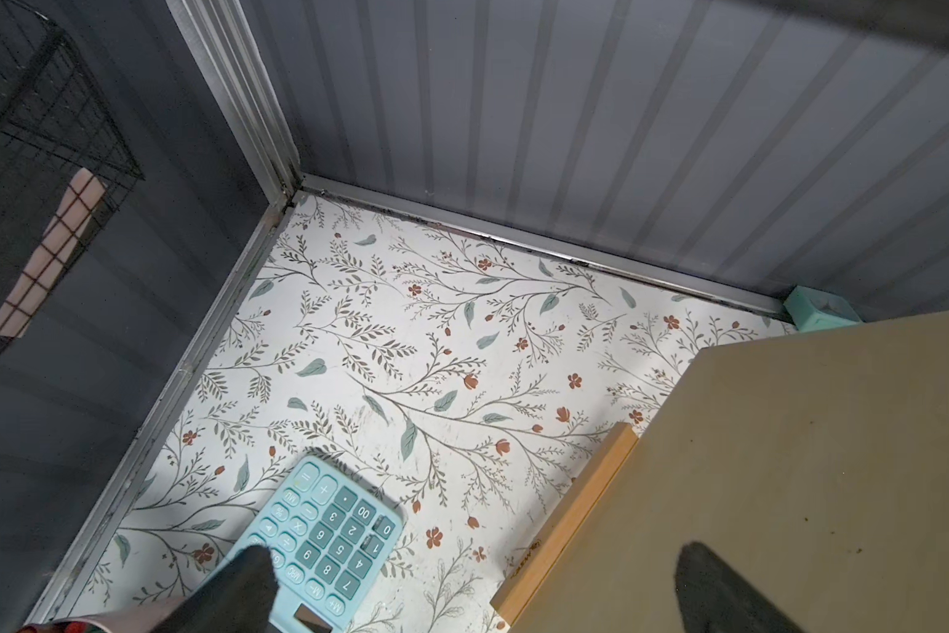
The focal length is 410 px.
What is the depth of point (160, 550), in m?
0.377
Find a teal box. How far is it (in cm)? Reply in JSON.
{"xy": [820, 310], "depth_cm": 47.7}
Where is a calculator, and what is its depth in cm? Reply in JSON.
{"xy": [327, 531], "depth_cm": 37.3}
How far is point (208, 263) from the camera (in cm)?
50.3
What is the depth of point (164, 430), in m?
0.429
